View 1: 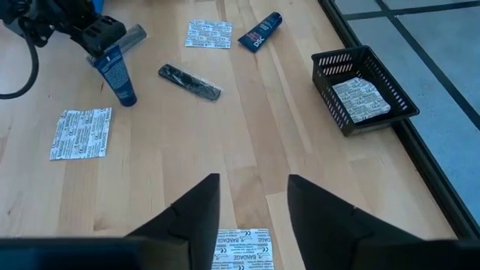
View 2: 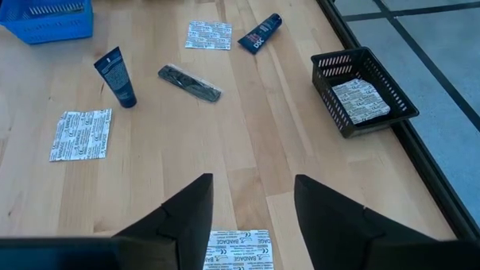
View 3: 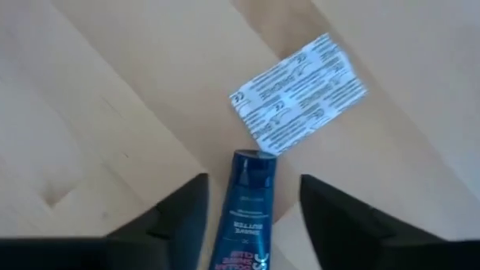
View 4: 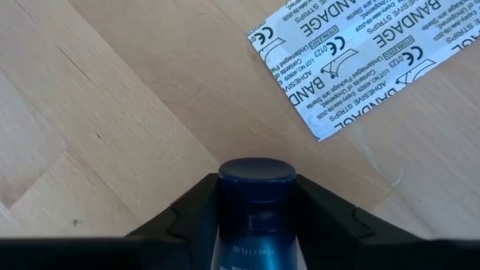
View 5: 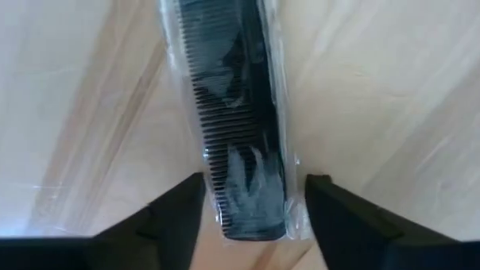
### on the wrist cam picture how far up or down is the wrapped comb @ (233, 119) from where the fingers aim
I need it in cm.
up 3.3

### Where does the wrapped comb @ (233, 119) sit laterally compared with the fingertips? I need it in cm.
left 1.0

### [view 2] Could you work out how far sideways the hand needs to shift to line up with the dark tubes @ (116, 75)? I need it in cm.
left 18.3

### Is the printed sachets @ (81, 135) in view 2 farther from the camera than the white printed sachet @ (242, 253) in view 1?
Yes

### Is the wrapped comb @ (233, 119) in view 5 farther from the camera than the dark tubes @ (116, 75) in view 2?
No

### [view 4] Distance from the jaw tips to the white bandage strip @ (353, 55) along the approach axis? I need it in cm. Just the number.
1.5

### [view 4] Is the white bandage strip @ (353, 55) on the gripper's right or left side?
right

